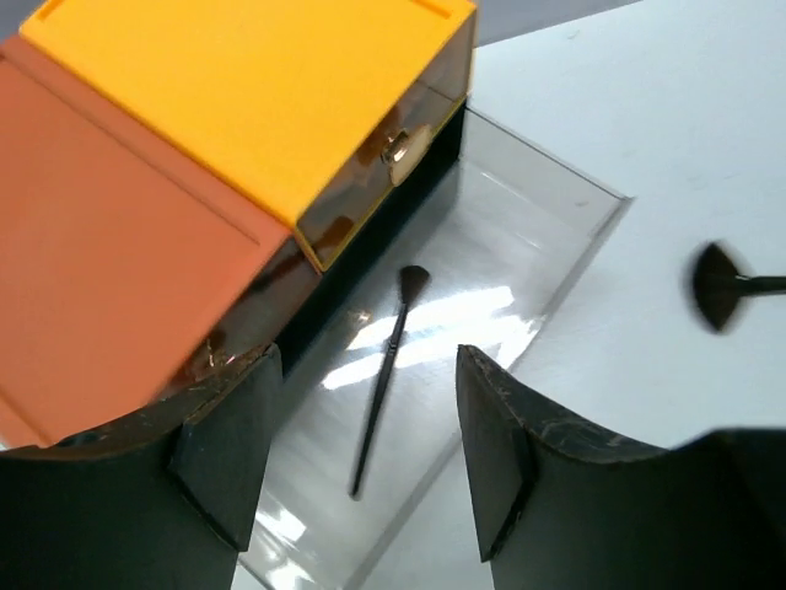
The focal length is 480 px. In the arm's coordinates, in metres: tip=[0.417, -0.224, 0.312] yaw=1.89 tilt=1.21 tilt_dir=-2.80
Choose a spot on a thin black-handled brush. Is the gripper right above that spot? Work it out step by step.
Thin black-handled brush: pixel (383, 370)
Going straight down, the gripper lands at: (403, 426)
Gap right in the picture: about -0.018 m
Gap up in the picture: about 0.050 m
Picture right, in the arm's axes = (cos(yaw), sin(yaw)) = (cos(1.89), sin(1.89)) = (-0.314, 0.949)
Picture up, in the arm's axes = (-sin(yaw), cos(yaw)) = (-0.949, -0.314)
Move = gap right * picture right + gap up * picture up = -0.018 * (-0.314, 0.949) + 0.050 * (-0.949, -0.314) = (-0.042, -0.033) m
New position = tip + move = (0.417, -0.224) + (-0.042, -0.033) = (0.375, -0.257) m
Length of the move = sqrt((-0.042)^2 + (-0.033)^2) = 0.053 m
Lined up (within 0.02 m)? 0.053 >= 0.02, so no
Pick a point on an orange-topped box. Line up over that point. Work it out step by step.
Orange-topped box: pixel (235, 111)
Going straight down, the gripper lands at: (403, 426)
Gap right in the picture: about -0.079 m
Gap up in the picture: about 0.146 m
Picture right, in the arm's axes = (cos(yaw), sin(yaw)) = (cos(1.89), sin(1.89)) = (-0.314, 0.949)
Picture up, in the arm's axes = (-sin(yaw), cos(yaw)) = (-0.949, -0.314)
Move = gap right * picture right + gap up * picture up = -0.079 * (-0.314, 0.949) + 0.146 * (-0.949, -0.314) = (-0.114, -0.121) m
New position = tip + move = (0.417, -0.224) + (-0.114, -0.121) = (0.303, -0.345) m
Length of the move = sqrt((-0.114)^2 + (-0.121)^2) = 0.166 m
Lined up before the move (within 0.02 m)? 0.166 >= 0.02, so no
